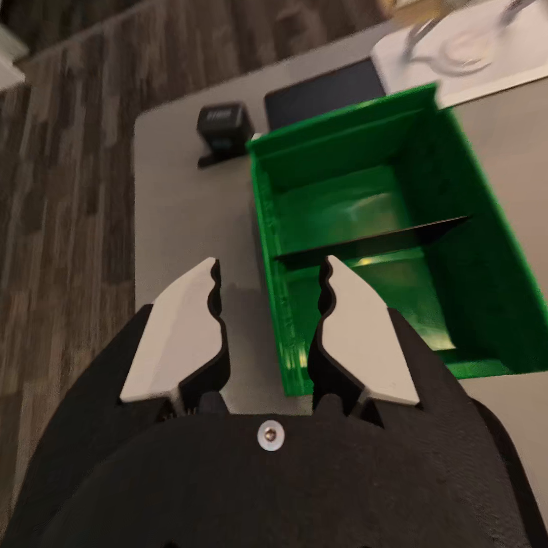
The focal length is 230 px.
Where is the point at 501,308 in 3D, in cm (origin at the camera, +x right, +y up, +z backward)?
(20.6, -3.1, -20.9)

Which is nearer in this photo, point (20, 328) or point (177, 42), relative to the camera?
point (20, 328)

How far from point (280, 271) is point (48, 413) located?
167.9 centimetres

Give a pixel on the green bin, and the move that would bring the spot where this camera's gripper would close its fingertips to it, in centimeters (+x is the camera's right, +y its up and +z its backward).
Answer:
[489,267], offset (20.1, -0.2, -6.9)

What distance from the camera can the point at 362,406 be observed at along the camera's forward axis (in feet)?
0.207

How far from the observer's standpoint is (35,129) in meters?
1.796

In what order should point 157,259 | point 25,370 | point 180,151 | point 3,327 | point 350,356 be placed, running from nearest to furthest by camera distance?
point 350,356 < point 157,259 < point 180,151 < point 25,370 < point 3,327

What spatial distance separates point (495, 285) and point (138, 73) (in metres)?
2.370

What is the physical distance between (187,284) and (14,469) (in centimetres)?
197.0

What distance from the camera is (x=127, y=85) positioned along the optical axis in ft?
5.440

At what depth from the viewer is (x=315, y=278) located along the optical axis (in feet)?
1.043

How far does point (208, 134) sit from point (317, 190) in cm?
19.0

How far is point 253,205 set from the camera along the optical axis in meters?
0.368

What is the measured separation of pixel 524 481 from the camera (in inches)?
8.66

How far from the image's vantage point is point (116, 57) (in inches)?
69.56

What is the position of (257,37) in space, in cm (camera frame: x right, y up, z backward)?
(-10.5, 151.2, -146.8)

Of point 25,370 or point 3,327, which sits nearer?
point 25,370

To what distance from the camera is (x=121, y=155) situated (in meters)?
1.513
